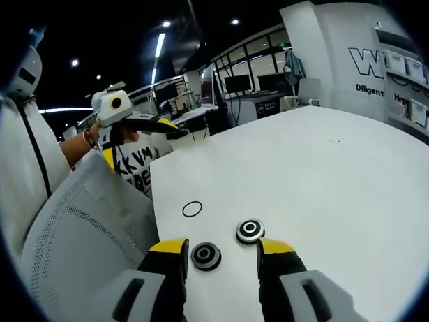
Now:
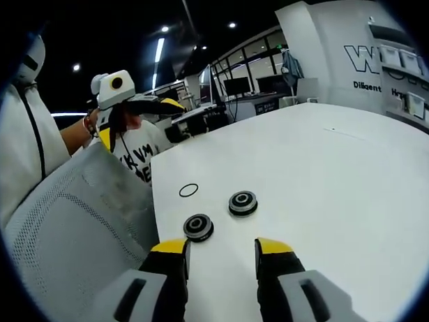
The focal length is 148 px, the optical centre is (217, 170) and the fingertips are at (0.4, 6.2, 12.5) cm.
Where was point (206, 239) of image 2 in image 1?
[213, 268]
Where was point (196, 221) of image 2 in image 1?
[203, 250]
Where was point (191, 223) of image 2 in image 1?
[199, 253]
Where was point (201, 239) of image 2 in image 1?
[209, 269]
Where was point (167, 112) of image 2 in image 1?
[164, 130]
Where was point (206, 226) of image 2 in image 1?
[214, 257]
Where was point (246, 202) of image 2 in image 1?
[253, 232]
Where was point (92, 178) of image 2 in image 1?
[94, 190]
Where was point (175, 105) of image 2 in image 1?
[171, 126]
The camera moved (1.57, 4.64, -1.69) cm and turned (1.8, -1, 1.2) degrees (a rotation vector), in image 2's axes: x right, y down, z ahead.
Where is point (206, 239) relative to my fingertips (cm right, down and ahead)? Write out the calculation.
Match in image 1: (213, 268)
Lens distortion: too large to triangulate
Estimated depth ≈ 18.4 cm
Right of the camera ≈ -1.6 cm
Down from the camera ≈ 9.3 cm
Offset = (right, down, depth) - fingertips = (-1.6, 9.3, 18.4) - (0.4, 6.2, 12.5) = (-2.0, 3.1, 5.9) cm
If I closed now, would that point be between the fingertips? no
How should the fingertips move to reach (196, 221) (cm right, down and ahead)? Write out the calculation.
Match in image 1: (203, 250)
Lens distortion: too large to triangulate
Estimated depth ≈ 19.9 cm
Right of the camera ≈ -3.0 cm
Down from the camera ≈ 7.2 cm
Offset = (right, down, depth) - fingertips = (-3.0, 7.2, 19.9) - (0.4, 6.2, 12.5) = (-3.4, 1.0, 7.4) cm
If I closed now, would that point be between the fingertips? no
